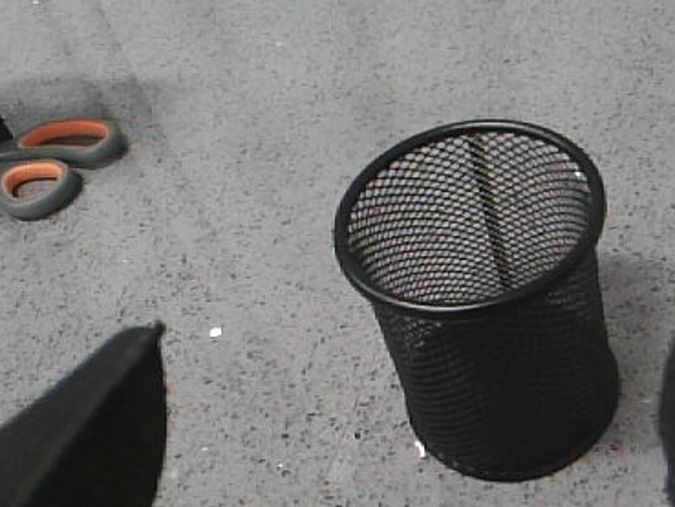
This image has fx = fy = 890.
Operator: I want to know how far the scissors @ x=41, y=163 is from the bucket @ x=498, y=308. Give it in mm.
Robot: 348 mm.
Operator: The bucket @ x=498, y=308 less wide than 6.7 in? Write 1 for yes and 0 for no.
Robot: 1
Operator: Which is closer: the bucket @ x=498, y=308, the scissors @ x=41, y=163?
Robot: The bucket.
